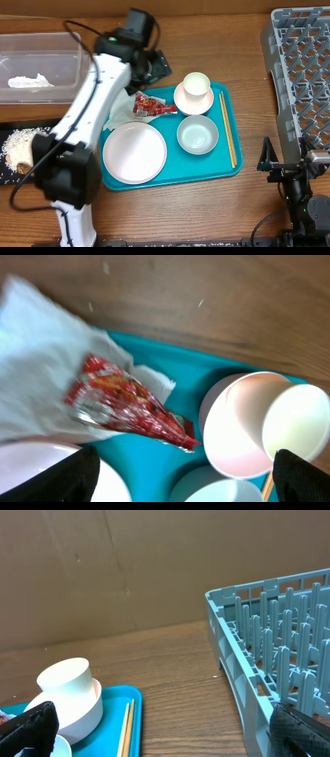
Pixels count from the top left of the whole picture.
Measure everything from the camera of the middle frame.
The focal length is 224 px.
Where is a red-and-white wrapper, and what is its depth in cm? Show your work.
Pixel: (128, 402)
Endpoints: (75, 381), (196, 445)
Apparent span = √((196 - 75)² + (445 - 381)²) = 137 px
Actual span ≈ 12.9 cm
Distance = focal length × actual span / apparent span = 224 × 12.9 / 137 = 21.1 cm
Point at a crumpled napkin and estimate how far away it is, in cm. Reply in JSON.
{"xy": [29, 364], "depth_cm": 19.1}
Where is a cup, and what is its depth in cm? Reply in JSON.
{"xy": [298, 423], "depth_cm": 19.3}
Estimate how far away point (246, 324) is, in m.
0.256
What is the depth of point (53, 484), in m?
0.064
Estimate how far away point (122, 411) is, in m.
0.201
